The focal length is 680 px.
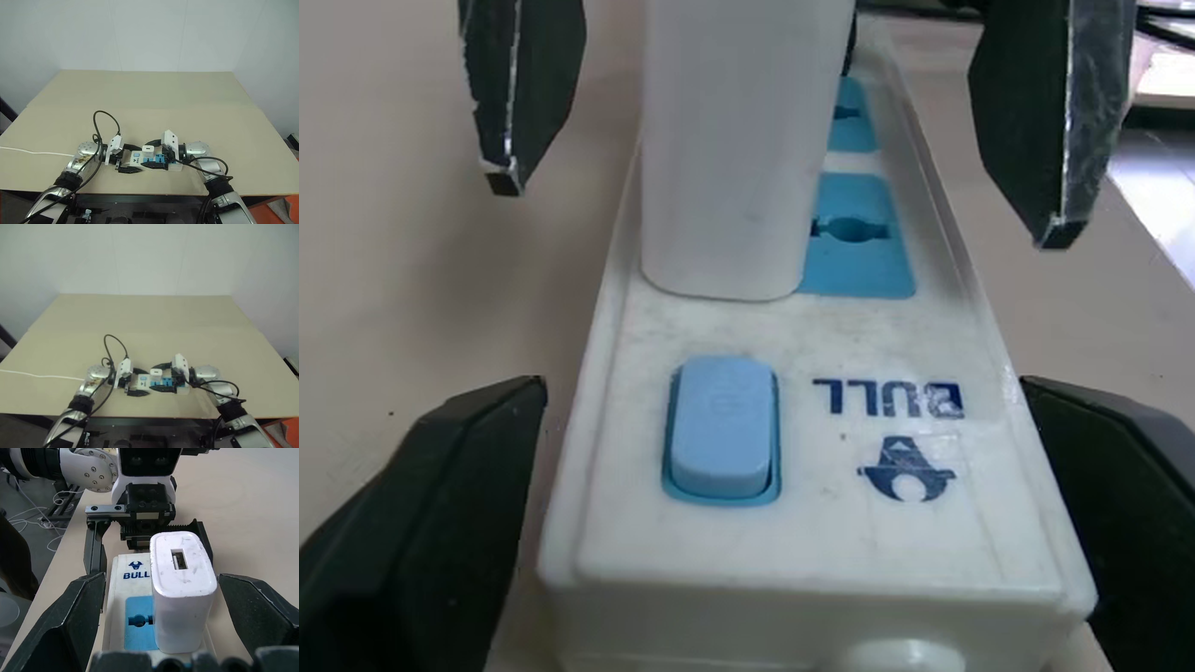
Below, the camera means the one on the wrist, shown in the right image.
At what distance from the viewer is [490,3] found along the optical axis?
0.083 meters

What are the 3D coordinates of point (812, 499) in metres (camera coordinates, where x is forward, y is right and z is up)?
(0.076, 0.007, -0.018)

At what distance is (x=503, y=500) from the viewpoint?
0.272ft

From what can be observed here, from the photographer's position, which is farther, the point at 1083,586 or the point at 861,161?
the point at 861,161

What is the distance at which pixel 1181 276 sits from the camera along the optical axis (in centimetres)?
16.6

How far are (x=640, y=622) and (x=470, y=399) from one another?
0.118 feet

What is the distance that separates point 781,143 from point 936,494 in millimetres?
46

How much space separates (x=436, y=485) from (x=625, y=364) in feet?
0.100

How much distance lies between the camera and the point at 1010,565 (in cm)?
7.1

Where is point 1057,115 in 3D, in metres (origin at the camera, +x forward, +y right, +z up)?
(0.087, 0.039, 0.028)

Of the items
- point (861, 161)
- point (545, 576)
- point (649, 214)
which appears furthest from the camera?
point (861, 161)

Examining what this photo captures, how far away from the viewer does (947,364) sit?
0.092 metres

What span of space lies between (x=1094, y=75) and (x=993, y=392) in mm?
41

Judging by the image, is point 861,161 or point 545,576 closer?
point 545,576

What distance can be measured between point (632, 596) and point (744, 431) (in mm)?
22

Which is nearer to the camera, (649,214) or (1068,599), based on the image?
(1068,599)

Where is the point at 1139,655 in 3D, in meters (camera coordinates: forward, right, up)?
(0.074, 0.043, -0.035)

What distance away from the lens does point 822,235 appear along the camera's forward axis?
0.110 metres

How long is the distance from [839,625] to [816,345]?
0.037 meters

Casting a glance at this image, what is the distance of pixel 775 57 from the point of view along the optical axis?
77 millimetres

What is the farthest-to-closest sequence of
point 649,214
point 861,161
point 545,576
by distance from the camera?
point 861,161, point 649,214, point 545,576

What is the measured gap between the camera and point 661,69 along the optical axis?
3.16 inches

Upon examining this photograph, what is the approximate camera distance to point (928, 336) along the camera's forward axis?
0.315ft
